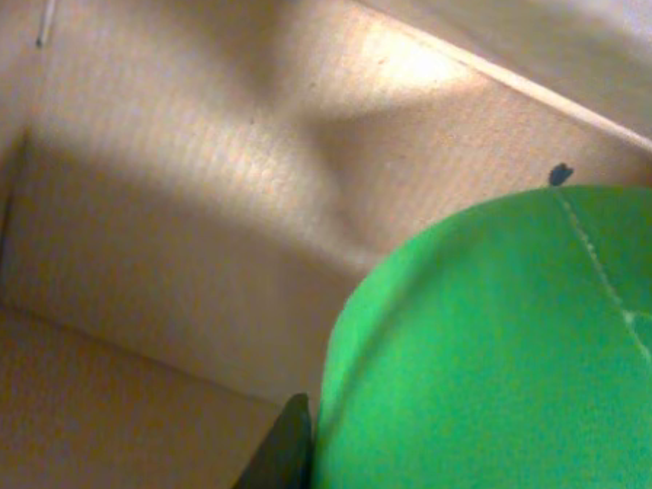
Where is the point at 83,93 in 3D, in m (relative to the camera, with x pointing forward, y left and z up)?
(0.133, 0.067, 0.042)

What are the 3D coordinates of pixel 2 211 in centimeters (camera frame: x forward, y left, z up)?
(14.6, 9.9, 1.0)

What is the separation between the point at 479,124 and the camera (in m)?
0.129

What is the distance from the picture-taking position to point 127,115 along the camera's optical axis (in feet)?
0.442

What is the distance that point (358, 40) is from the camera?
0.401 ft

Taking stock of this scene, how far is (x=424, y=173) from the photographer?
0.136 m

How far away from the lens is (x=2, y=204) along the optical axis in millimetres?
144

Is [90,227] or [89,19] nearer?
[89,19]

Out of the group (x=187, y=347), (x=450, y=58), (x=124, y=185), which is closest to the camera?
(x=450, y=58)

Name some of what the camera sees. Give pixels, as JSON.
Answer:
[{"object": "tape roll", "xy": [577, 347]}]

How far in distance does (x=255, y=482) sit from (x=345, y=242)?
0.299ft

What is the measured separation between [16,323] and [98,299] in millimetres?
28

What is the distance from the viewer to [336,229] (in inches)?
5.69

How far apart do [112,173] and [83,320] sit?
0.179 ft

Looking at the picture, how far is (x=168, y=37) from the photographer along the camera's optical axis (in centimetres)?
12.6

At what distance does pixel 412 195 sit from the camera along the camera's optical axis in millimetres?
139

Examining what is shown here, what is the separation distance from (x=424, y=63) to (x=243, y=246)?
0.075 metres
